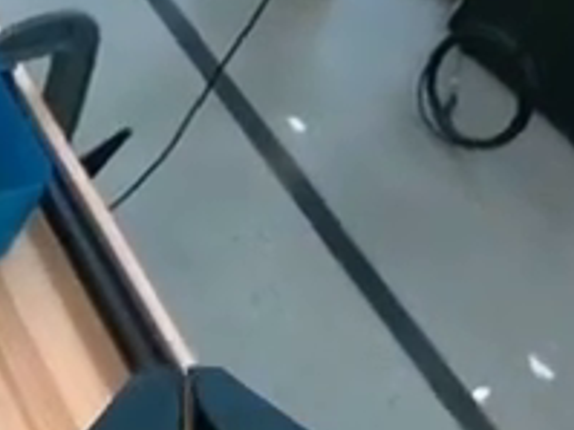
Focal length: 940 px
**Tell me the distance between pixel column 462, row 111 and pixel column 569, row 393. In meters, please. Round it.**
0.8

**What distance is pixel column 287, row 131 from the camera at in meters? Round it.**
2.1

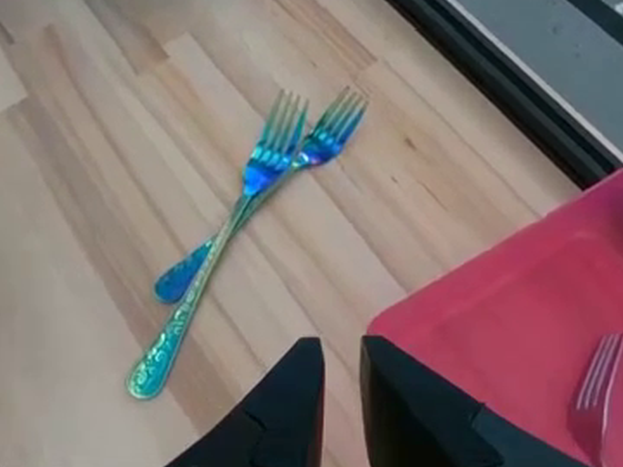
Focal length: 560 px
**Tell me the distance between pixel column 244, row 191 and pixel column 456, row 12. In meters, please. Round it.**
0.2

**What distance is pixel column 456, row 12 from the camera at in meters? Round it.**
0.4

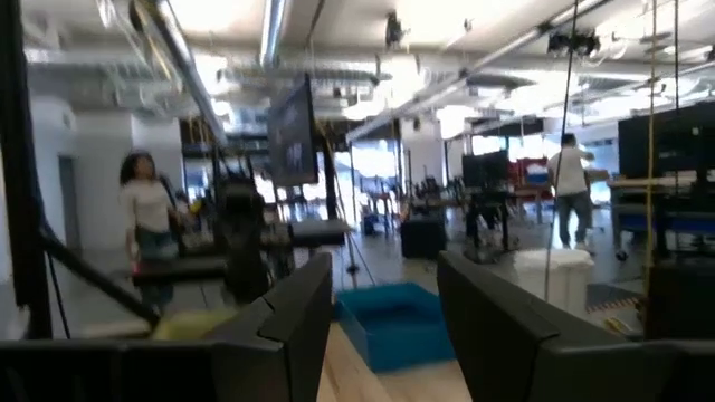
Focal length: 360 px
**Tell me the distance between pixel column 611, row 73 and pixel column 310, row 120. In meters, please. Round it.**
5.2

**What distance is pixel column 611, row 73 from the camera at in meters? Round it.**
4.8

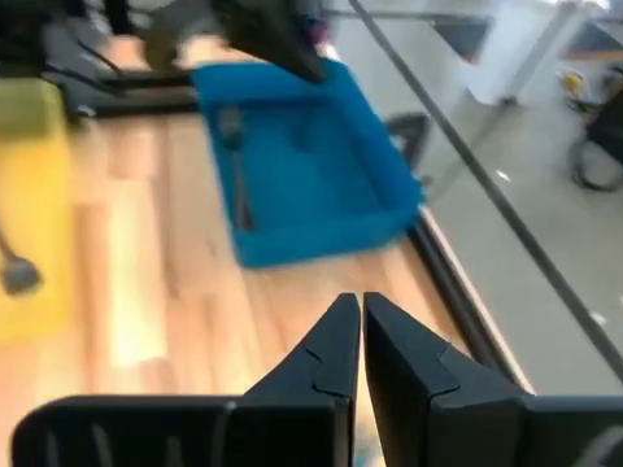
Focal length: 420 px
**Tell me the distance between pixel column 313, row 354 and pixel column 273, row 116. In meters, please. Round it.**
0.5

**What distance is pixel column 597, row 392 from the camera at in meters? Round it.**
1.3

